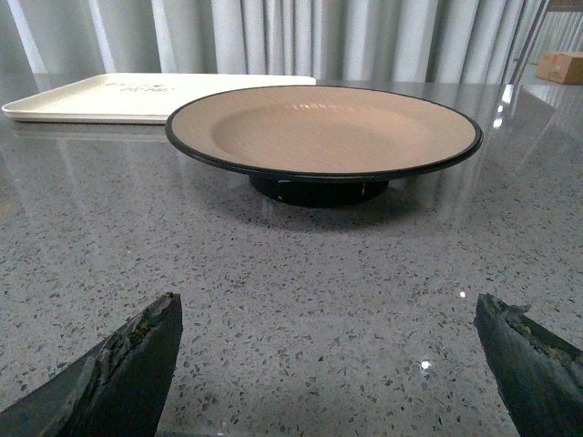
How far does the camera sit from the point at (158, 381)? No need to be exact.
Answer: 0.09 m
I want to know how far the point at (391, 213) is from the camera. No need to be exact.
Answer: 0.25 m
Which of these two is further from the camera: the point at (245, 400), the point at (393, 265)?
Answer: The point at (393, 265)
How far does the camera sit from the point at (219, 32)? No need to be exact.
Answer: 0.68 m
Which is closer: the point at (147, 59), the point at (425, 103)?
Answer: The point at (425, 103)
